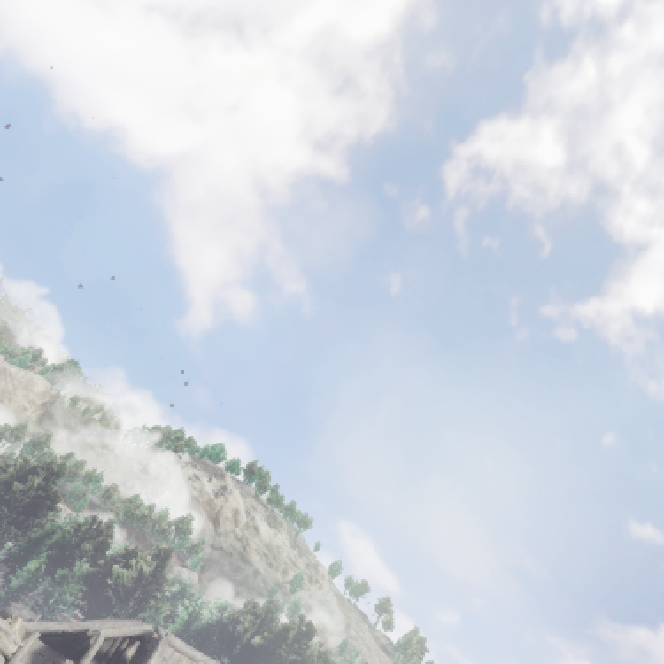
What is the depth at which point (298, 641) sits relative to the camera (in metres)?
80.5

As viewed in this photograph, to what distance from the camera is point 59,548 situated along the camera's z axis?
272ft

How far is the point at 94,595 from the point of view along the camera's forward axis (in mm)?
70154

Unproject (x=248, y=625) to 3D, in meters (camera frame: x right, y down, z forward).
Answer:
(-11.18, 39.65, 80.75)

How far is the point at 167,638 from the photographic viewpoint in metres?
28.9

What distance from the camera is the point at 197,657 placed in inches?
1151

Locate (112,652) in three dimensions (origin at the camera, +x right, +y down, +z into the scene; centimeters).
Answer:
(-1295, 1882, 3549)

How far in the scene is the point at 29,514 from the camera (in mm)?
77863

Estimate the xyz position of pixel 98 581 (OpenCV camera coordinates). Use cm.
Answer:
(-2713, 2877, 6923)

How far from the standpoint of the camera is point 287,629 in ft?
266

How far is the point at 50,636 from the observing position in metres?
32.5

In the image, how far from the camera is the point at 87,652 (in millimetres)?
29061
